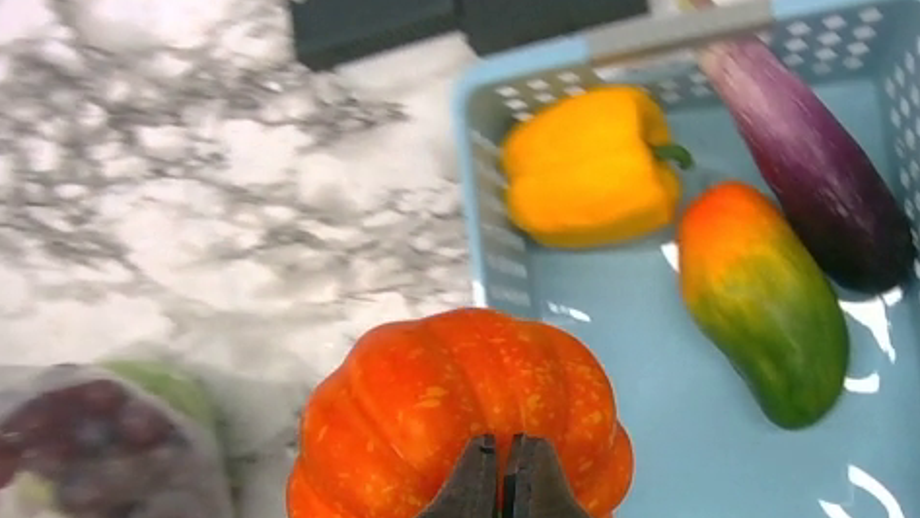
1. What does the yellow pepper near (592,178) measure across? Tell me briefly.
Around 8.5 cm across.
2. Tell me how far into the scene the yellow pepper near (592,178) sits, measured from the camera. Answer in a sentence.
The yellow pepper near (592,178) sits about 35.1 cm away.
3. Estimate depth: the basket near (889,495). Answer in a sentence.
The camera is 38.2 cm from the basket near (889,495).
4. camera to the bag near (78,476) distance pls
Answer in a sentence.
The bag near (78,476) sits about 34.4 cm away.
